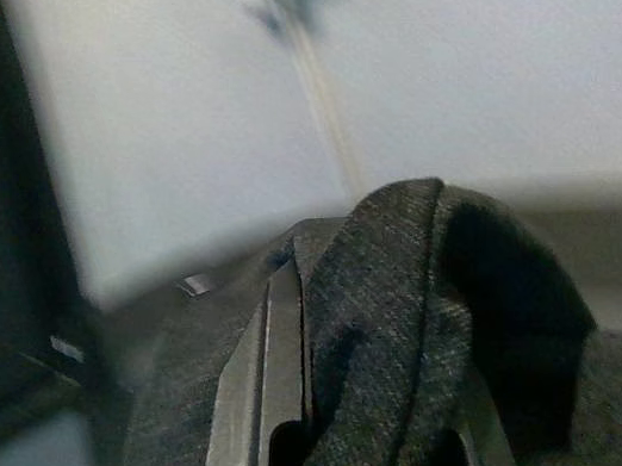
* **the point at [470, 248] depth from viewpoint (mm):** 82
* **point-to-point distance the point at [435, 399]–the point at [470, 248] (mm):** 27
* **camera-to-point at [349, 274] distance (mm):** 74
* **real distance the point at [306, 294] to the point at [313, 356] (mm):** 11
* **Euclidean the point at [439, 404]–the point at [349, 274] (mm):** 22
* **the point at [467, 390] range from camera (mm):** 68
